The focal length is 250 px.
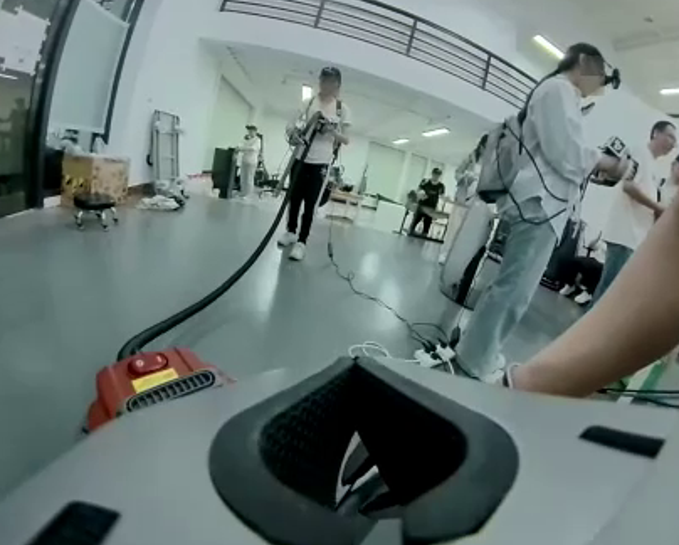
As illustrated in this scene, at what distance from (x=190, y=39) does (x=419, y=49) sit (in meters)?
3.44

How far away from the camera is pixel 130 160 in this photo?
2.10m

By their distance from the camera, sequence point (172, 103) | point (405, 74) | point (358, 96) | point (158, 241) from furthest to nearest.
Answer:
point (358, 96), point (405, 74), point (172, 103), point (158, 241)

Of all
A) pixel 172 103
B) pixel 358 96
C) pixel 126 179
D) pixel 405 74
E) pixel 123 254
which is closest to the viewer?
pixel 123 254

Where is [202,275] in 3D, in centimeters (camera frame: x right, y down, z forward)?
(-82.6, 2.8, 144.9)

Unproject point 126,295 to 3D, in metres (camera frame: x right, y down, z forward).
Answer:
(-1.016, 0.134, 1.037)

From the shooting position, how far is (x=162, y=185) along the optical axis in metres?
2.78

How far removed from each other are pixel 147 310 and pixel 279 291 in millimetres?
735

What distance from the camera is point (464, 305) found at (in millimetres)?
1921

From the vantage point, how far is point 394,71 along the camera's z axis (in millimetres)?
3113

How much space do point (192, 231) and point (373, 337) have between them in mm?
1815

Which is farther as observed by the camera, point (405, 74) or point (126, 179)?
point (405, 74)

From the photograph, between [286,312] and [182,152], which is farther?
[182,152]

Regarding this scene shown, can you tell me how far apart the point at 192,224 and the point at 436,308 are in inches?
90.33

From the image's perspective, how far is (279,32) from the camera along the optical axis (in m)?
2.73

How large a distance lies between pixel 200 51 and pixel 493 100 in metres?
4.92

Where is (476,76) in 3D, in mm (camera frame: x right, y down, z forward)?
(2350, -3326, 3238)

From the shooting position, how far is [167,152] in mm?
2820

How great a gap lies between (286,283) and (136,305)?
87.6 centimetres

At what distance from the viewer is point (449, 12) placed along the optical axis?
9.243 ft

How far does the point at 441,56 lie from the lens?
3.10 metres

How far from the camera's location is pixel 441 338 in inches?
56.08
